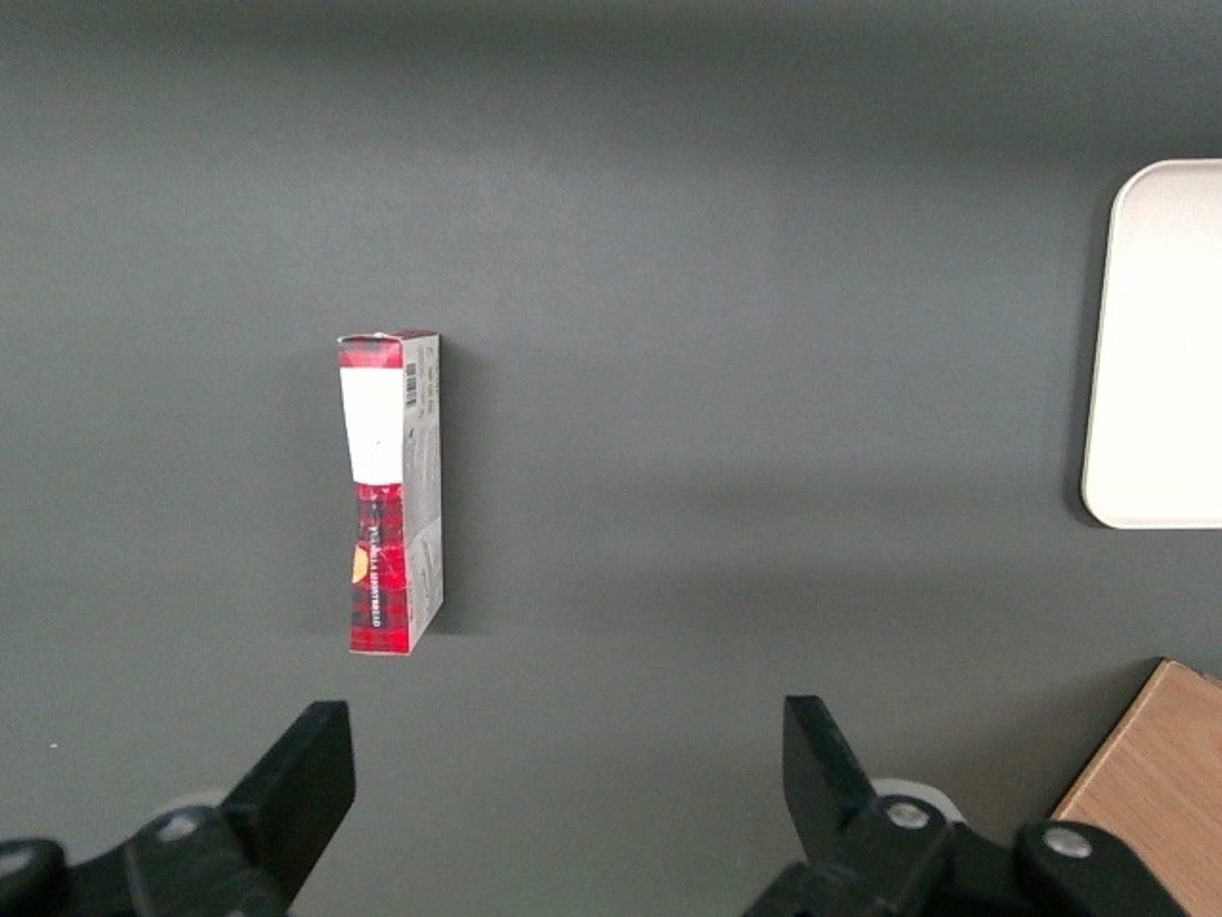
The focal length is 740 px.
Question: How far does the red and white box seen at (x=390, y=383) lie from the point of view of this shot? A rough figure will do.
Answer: The depth is 17 inches.

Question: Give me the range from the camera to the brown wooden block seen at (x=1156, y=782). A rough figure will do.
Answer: 21 inches.

